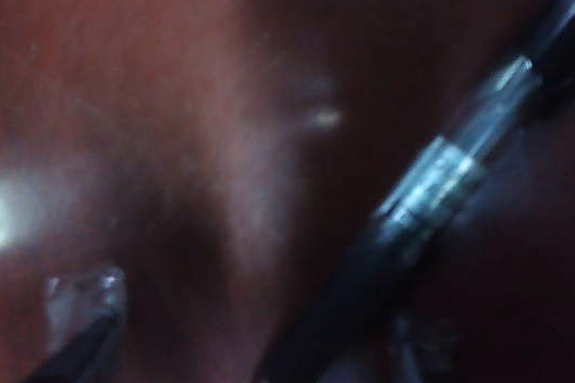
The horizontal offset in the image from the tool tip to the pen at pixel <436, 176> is 33 mm to the right.
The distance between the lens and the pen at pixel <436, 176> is 90 mm.
